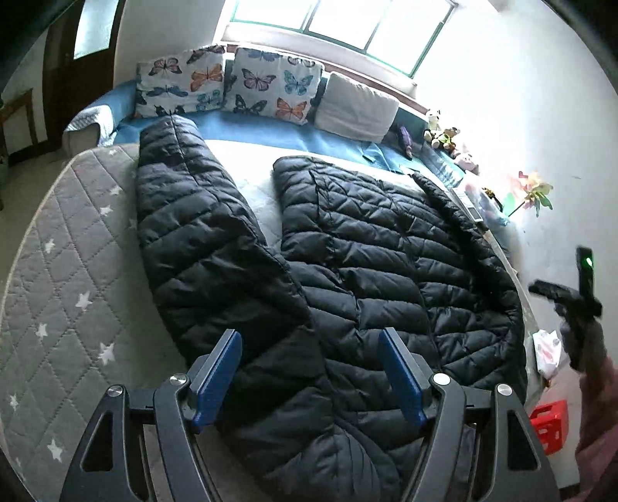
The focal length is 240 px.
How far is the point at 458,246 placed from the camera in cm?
42.4

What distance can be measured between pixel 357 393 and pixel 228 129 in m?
1.383

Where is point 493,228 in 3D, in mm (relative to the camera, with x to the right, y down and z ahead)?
(1216, -253, 1217)

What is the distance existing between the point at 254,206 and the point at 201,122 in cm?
121.1

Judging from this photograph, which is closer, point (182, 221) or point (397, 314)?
point (182, 221)

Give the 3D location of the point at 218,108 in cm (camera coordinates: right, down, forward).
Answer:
(-60.4, -106.1, 126.3)

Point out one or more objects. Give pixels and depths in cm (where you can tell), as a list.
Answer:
- grey star-print mattress [77, 270]
- pinwheel [533, 193]
- large black quilted puffer jacket [347, 270]: 28.9 cm
- blue sheet [270, 135]: 122.1 cm
- red crate [548, 424]
- white pillow [355, 108]: 145.4 cm

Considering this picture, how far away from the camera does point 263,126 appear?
1.267 metres

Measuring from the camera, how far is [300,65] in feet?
3.883

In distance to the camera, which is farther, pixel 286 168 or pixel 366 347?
pixel 286 168

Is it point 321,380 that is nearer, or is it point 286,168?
point 321,380

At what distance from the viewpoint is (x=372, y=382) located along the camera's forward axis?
20.3cm

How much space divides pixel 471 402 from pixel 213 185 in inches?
12.35

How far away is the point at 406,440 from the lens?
17.5 centimetres

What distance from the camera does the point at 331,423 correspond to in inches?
6.65

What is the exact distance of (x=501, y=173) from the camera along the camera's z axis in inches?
48.75

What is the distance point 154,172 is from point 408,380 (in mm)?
354

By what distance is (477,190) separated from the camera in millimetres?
1261
